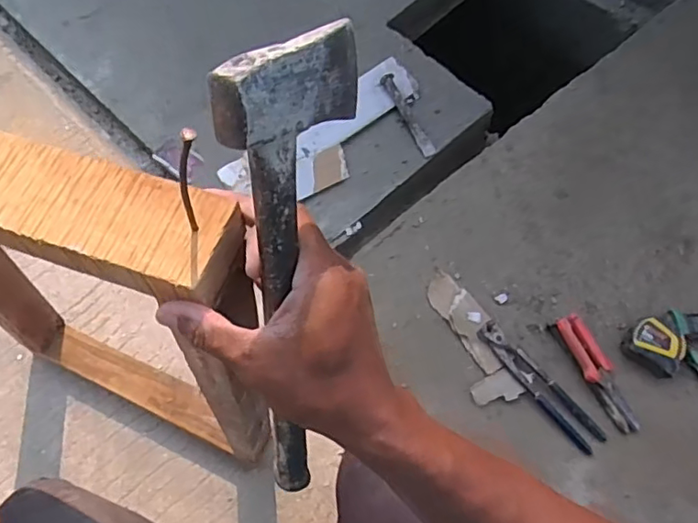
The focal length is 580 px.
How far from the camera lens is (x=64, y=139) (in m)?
1.011

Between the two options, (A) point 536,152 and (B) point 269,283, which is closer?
(B) point 269,283

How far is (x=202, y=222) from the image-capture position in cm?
30.4

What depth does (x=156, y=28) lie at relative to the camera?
1.161 metres

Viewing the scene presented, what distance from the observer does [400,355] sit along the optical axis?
0.906 meters

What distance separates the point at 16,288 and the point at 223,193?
0.503 metres

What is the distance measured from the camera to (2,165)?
318mm

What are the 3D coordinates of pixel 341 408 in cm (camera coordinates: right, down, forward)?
(-0.4, 7.5, 29.4)

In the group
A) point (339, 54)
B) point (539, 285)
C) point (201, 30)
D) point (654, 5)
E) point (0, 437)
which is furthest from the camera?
point (654, 5)

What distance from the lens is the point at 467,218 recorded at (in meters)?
0.968

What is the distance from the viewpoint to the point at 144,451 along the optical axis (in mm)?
798

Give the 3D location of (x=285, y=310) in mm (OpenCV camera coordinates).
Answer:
(-32, 25, 293)

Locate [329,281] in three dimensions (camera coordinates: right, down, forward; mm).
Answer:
(-10, 10, 288)

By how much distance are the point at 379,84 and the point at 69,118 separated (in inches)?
22.49

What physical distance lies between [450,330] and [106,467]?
53.7 centimetres

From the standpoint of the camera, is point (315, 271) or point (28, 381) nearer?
point (315, 271)

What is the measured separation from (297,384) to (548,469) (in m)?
0.649

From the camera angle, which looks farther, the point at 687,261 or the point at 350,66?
the point at 687,261

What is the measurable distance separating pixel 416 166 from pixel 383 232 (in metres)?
0.134

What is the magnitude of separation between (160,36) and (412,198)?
0.611 meters

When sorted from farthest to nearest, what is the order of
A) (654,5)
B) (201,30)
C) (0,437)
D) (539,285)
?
(654,5), (201,30), (539,285), (0,437)

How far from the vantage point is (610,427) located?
0.846 m

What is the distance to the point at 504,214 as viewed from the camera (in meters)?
0.971
